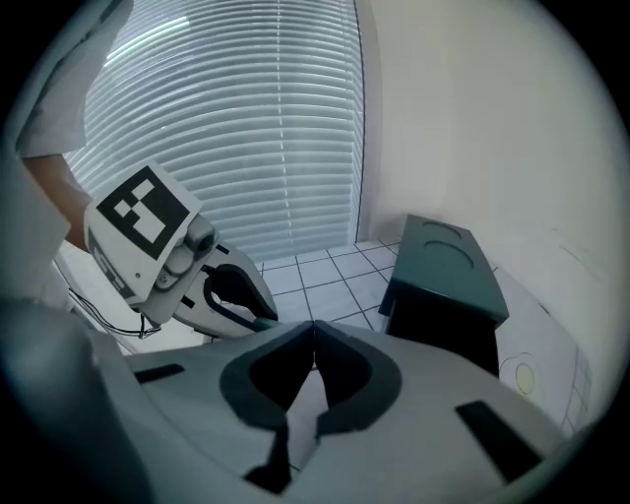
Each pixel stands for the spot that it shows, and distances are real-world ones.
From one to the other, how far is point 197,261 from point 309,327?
0.115 metres

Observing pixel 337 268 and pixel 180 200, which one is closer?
pixel 180 200

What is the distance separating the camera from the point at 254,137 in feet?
0.726

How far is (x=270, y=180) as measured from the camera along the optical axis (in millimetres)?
270

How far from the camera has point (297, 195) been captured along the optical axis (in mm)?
299

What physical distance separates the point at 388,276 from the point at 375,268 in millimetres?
28

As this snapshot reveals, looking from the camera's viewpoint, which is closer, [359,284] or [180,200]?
[180,200]

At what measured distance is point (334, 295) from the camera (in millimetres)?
219

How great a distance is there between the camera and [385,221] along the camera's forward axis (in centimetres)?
33.9

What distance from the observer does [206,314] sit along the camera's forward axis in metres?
0.105

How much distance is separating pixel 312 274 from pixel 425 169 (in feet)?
1.240

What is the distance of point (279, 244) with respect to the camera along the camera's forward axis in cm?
34.2

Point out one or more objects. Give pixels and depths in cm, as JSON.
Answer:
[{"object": "box", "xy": [445, 272], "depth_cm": 14.7}]

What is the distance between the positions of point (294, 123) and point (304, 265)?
0.271 metres

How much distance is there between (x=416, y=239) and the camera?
0.213 meters

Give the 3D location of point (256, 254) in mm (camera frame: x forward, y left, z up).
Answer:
(337, 140, -10)

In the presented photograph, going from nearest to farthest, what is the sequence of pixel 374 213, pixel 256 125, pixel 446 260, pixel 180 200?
pixel 180 200 → pixel 446 260 → pixel 256 125 → pixel 374 213

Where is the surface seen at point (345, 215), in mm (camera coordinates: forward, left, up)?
(353, -71, 85)
